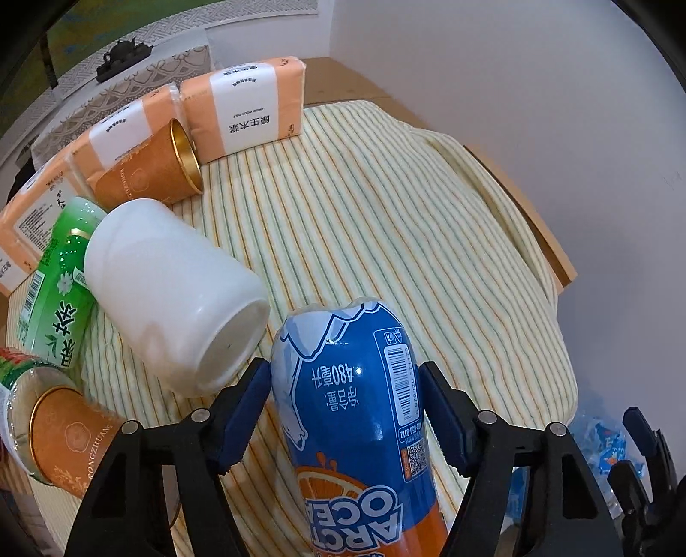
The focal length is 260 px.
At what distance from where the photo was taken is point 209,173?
20.4 cm

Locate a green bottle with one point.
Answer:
(56, 279)

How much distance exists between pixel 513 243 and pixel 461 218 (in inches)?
3.54

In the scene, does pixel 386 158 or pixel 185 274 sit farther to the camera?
pixel 386 158

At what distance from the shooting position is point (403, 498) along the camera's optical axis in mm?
72

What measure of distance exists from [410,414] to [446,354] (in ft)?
0.268

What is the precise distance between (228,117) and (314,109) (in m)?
0.125

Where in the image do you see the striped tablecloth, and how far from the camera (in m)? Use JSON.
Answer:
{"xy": [386, 206], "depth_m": 0.205}

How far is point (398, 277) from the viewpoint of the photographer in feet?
0.592

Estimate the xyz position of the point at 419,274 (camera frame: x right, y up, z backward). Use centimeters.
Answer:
(5.3, 1.2, -18.2)

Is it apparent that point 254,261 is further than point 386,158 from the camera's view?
No

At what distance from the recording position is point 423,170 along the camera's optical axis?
0.759 feet

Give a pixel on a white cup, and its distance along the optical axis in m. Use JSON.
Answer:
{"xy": [172, 291], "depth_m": 0.088}

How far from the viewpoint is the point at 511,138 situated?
555mm

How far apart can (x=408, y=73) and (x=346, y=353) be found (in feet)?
3.758

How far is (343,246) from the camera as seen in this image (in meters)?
0.186

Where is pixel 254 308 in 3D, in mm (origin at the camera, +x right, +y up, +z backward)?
(-40, -8, -114)

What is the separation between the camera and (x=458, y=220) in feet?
0.678

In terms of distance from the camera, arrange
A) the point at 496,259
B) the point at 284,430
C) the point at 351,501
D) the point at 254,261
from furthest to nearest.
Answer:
the point at 496,259, the point at 254,261, the point at 284,430, the point at 351,501

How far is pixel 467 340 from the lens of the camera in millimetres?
163
